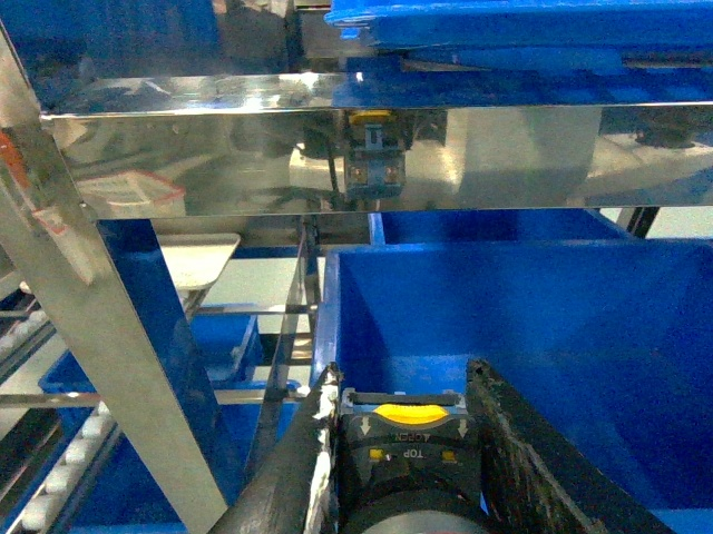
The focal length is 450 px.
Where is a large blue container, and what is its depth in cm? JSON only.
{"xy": [443, 221], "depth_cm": 100.5}
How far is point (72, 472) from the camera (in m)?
0.489
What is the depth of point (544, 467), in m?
0.066
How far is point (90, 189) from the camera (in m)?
0.149
